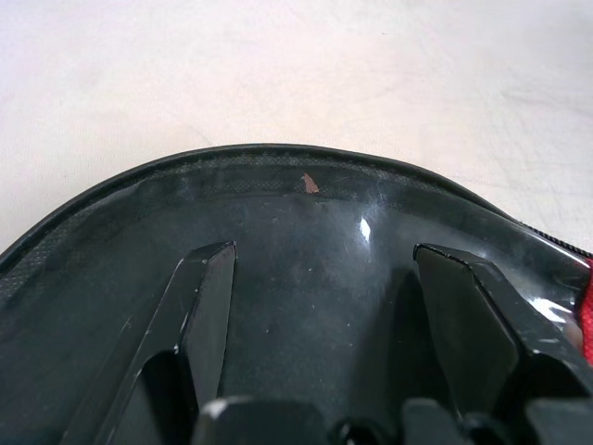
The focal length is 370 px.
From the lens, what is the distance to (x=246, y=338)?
97 millimetres

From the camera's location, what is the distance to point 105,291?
10.2cm

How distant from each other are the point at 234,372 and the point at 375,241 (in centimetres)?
5.7

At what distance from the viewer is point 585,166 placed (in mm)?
164

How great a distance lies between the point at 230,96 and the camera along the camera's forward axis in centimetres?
17.0

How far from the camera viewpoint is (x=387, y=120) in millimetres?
169

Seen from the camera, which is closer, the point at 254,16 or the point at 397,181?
the point at 397,181

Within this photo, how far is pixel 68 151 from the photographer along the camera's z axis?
139 mm

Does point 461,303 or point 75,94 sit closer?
point 461,303

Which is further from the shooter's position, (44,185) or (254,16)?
(254,16)

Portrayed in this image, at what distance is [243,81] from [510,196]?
129 millimetres

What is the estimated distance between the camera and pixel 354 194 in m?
0.124

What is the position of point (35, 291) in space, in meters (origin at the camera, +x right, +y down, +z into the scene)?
(-0.070, 0.018, 0.098)

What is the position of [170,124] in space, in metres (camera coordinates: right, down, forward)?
(-0.053, -0.042, 0.155)

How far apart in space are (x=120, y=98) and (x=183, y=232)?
0.287 feet

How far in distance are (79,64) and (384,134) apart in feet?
0.488

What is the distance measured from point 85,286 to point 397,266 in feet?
0.297

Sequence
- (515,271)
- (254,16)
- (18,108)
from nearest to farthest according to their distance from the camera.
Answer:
(515,271)
(18,108)
(254,16)

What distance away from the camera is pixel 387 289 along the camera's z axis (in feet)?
0.356

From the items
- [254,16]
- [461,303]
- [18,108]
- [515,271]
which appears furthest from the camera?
[254,16]

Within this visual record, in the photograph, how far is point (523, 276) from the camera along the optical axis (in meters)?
0.113

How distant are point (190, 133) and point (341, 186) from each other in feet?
0.229

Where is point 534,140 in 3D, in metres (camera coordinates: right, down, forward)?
(0.113, -0.040, 0.173)
